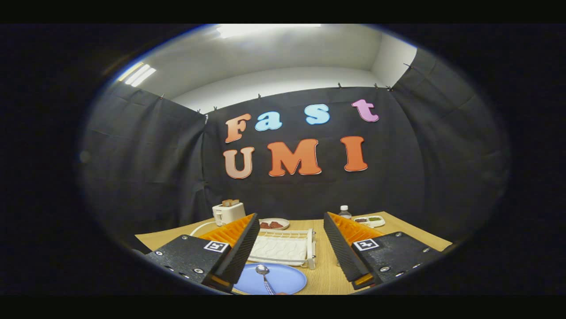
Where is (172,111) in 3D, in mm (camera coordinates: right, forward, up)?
(-1101, 962, 591)

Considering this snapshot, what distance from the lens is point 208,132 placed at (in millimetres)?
1268

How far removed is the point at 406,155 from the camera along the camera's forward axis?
764 mm

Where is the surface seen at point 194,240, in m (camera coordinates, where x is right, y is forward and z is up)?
(-0.061, 0.068, -0.056)

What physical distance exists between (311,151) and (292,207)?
1.497ft

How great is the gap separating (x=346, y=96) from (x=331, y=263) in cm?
122.1

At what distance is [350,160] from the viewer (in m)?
0.895

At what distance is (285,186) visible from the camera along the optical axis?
98.0 cm

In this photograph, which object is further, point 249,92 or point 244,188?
point 249,92

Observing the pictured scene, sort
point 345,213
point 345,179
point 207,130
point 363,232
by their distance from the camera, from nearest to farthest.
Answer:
1. point 363,232
2. point 345,213
3. point 345,179
4. point 207,130

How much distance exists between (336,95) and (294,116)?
1.364 ft

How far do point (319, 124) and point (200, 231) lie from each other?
44.19 inches

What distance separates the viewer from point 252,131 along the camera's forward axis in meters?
1.149

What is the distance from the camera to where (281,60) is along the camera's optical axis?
1.570 metres

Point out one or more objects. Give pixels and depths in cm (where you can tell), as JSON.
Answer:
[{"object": "divided tray", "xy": [371, 220], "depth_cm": 65.9}, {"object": "blue plate", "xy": [283, 279]}, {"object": "metal spoon", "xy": [264, 271], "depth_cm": 29.2}, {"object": "white dish rack", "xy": [283, 248], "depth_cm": 47.5}, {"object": "white toaster", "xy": [227, 212], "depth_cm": 66.1}, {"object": "water bottle", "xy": [345, 212]}]

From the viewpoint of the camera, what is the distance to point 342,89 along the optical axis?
3.261 feet

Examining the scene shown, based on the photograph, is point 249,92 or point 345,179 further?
point 249,92

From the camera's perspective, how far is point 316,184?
3.040ft
